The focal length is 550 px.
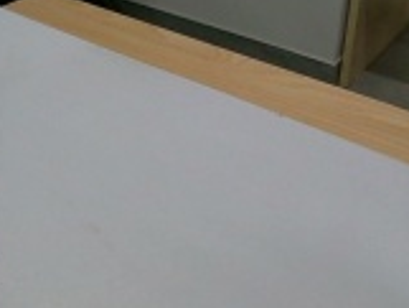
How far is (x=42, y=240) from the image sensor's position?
12.95 inches

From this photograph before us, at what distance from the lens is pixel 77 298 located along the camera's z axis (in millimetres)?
296

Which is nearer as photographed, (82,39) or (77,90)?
(77,90)

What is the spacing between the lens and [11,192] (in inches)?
14.27

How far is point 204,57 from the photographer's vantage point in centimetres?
54.8

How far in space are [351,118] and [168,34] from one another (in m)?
0.226

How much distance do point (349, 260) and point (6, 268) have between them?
193 mm

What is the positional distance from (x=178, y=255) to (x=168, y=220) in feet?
0.098

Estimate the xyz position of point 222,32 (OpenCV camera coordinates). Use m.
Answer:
(0.055, -0.384, 1.723)

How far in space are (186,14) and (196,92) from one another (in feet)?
4.533

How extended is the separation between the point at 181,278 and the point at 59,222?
88mm

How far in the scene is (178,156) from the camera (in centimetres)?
39.0

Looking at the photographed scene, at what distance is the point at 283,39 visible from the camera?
1.639 m

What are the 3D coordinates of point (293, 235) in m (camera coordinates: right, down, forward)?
(0.053, 0.048, 0.332)

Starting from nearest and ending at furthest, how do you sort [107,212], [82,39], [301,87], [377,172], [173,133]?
[107,212]
[377,172]
[173,133]
[301,87]
[82,39]

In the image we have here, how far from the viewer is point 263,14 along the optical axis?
1.627m

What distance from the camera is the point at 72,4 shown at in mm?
653

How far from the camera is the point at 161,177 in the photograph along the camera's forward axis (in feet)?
1.227

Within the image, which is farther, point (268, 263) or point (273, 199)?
point (273, 199)

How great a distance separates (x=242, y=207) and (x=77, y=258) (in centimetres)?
10.5

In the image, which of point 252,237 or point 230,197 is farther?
point 230,197

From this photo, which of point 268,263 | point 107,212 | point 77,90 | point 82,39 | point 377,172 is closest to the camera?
point 268,263

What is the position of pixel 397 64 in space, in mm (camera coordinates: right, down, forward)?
(609, -282, 1741)
